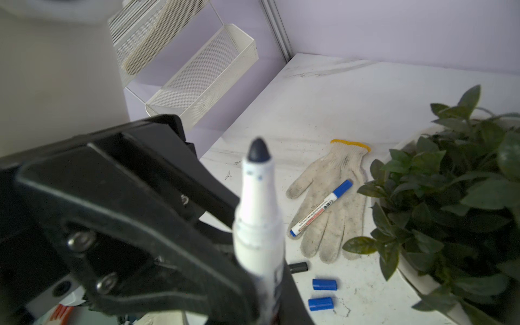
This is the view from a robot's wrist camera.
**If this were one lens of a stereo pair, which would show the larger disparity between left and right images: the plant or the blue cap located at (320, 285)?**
the plant

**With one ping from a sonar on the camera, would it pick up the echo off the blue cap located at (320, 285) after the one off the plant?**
yes

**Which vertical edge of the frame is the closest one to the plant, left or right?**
right

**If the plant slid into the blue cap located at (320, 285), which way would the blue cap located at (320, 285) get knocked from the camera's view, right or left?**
left

